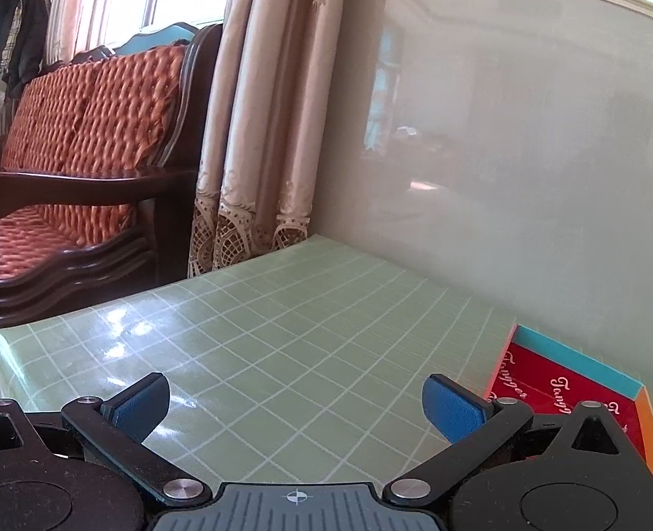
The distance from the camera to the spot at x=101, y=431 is 7 centimetres.
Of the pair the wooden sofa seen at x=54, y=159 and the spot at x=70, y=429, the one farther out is the wooden sofa seen at x=54, y=159.
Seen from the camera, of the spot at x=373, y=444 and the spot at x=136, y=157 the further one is the spot at x=136, y=157.
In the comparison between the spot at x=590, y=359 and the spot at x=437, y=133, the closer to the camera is the spot at x=590, y=359.
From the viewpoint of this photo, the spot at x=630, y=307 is 44 centimetres away.
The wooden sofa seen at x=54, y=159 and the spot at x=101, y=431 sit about 120 centimetres from each other.
